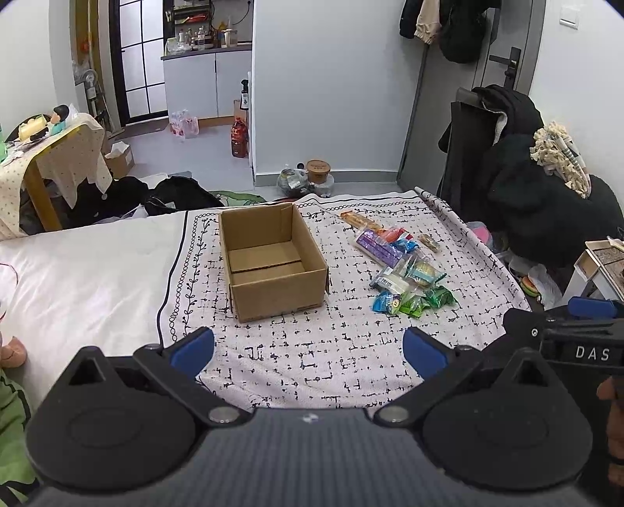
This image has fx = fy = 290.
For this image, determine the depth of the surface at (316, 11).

0.99 m

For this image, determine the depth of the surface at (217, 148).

1.99 m

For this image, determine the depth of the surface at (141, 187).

1.38 m

